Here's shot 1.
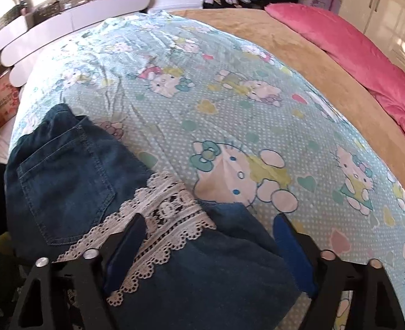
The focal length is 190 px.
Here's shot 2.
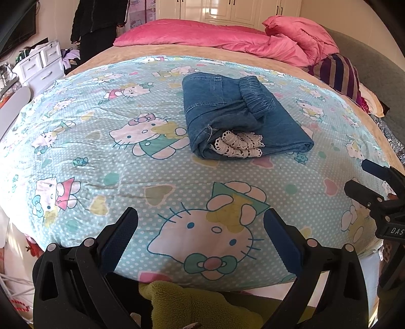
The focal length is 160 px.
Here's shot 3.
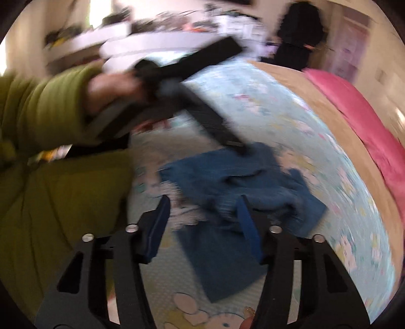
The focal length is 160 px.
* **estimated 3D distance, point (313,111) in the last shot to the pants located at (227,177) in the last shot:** 21 inches
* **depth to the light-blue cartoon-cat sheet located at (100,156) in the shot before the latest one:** 7 inches
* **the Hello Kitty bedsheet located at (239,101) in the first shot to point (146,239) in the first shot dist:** 10 inches
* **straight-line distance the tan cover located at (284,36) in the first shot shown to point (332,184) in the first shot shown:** 27 inches
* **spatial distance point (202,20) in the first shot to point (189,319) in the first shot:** 32 inches
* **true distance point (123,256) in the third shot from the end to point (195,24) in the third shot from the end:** 27 inches
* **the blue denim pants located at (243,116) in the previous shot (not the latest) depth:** 7 inches
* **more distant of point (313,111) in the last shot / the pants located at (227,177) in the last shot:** Point (313,111) in the last shot
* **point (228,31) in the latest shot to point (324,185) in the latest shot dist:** 67 inches
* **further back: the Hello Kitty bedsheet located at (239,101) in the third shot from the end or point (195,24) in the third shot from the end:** Point (195,24) in the third shot from the end
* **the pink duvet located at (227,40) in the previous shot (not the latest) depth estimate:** 25 inches
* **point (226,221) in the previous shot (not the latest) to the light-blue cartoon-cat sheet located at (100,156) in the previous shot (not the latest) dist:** 7 inches
